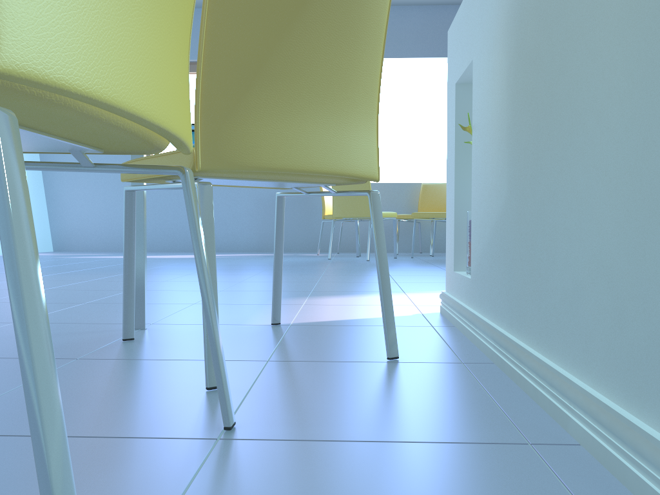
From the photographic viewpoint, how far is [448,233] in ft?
5.24

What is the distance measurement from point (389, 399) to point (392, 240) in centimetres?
509

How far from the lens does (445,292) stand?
1.60 meters

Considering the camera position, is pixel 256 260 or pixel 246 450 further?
pixel 256 260

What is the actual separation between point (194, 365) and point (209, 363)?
17 centimetres

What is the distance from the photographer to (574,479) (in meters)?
0.55

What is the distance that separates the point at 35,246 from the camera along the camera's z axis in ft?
1.14

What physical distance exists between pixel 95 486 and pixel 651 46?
25.6 inches

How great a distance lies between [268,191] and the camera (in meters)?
5.89

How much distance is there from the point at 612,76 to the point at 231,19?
554mm

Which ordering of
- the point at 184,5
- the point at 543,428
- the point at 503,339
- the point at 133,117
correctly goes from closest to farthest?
1. the point at 133,117
2. the point at 184,5
3. the point at 543,428
4. the point at 503,339

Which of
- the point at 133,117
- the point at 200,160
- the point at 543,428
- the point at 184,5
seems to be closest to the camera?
the point at 133,117

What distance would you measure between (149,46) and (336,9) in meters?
0.53

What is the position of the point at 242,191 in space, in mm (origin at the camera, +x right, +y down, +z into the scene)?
(-908, -582, 5898)

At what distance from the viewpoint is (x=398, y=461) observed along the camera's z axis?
1.94ft

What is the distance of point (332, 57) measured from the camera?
98 cm

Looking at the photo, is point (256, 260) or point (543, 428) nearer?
point (543, 428)

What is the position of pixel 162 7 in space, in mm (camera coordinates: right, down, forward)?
(-158, -227, 540)

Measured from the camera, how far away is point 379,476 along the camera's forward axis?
56 cm

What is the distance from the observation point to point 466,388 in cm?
86

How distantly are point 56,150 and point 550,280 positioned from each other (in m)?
0.64

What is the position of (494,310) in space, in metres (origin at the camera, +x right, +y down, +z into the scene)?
(0.31, 0.12, 1.08)

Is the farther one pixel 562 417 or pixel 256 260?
pixel 256 260
